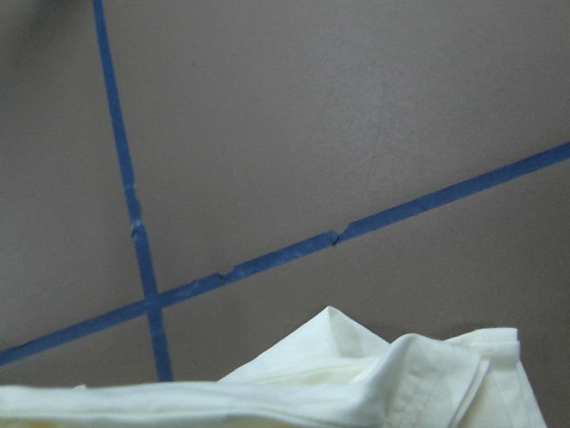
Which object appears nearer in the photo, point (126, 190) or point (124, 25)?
point (126, 190)

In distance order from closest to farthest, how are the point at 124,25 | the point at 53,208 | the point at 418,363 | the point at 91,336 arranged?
the point at 418,363 → the point at 91,336 → the point at 53,208 → the point at 124,25

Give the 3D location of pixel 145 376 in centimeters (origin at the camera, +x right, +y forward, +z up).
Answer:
(-8.3, 24.4, -9.7)

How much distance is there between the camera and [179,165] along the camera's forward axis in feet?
1.009

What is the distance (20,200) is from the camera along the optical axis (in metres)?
0.319

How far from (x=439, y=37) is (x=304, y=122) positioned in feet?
0.398

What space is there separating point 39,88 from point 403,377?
0.380 meters

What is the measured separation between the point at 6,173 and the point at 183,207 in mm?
163

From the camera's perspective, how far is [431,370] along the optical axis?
20.9 cm

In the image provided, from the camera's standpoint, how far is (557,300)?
22.4cm

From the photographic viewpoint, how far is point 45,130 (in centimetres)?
34.8

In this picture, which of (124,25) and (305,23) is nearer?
(305,23)

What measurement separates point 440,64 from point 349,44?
7.1cm

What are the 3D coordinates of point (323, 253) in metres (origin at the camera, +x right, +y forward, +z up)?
(0.023, 0.256, -0.025)

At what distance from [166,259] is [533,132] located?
0.830ft

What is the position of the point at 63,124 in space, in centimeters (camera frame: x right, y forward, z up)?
(-18.8, 34.8, 7.5)

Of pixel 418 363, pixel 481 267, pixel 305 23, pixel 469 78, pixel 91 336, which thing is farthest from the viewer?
pixel 305 23

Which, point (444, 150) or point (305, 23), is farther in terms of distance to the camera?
point (305, 23)

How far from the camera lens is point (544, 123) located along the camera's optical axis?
0.265 m

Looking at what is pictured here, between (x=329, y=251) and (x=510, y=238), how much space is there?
0.106 meters

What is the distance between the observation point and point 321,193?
27.3cm

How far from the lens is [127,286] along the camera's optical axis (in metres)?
0.273

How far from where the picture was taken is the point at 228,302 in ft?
0.836
